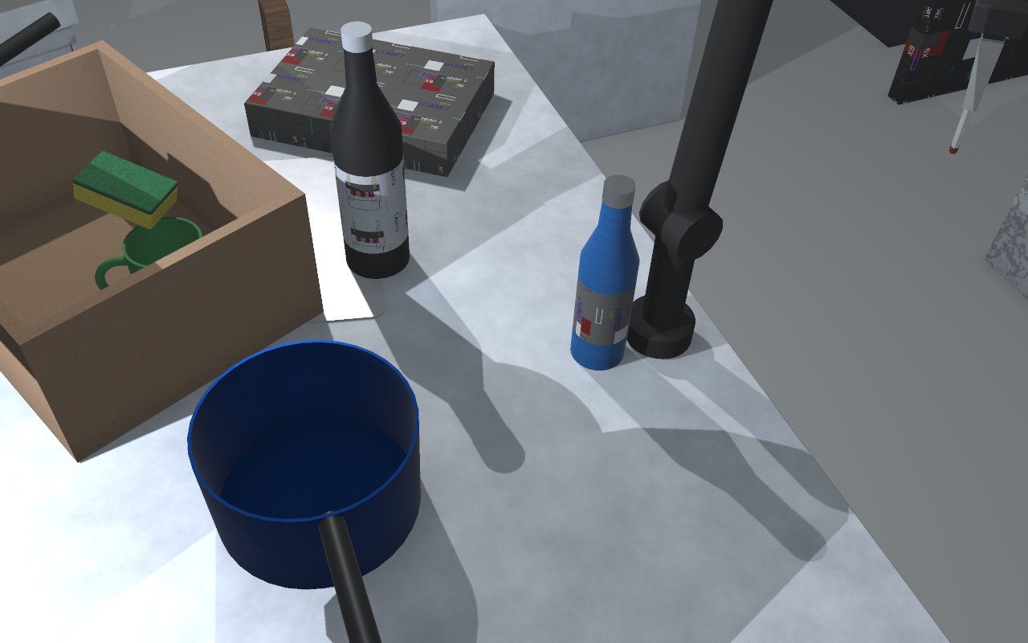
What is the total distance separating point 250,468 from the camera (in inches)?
37.63

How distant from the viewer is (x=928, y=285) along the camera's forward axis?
240.4 centimetres

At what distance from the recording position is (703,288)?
2373 mm

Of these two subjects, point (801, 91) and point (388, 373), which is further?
point (801, 91)

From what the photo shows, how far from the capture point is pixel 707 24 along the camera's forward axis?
10.671 feet

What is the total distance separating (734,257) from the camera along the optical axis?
2455 mm

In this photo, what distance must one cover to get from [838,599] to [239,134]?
956 mm

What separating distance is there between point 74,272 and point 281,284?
0.938 feet

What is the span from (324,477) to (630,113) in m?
2.03

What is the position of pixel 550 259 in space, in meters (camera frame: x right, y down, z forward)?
(0.044, -0.075, 1.184)

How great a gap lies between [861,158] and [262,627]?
236.9cm

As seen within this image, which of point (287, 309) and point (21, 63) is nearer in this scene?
point (287, 309)

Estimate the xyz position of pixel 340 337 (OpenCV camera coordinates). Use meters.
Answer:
(-0.193, 0.018, 1.085)

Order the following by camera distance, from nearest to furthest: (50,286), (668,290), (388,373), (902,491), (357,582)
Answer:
(357,582) < (388,373) < (668,290) < (50,286) < (902,491)

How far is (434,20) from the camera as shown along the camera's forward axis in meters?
2.36

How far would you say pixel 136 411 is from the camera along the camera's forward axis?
3.209 ft

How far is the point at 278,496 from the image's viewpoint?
0.94 metres

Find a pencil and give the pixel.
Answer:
(960, 131)
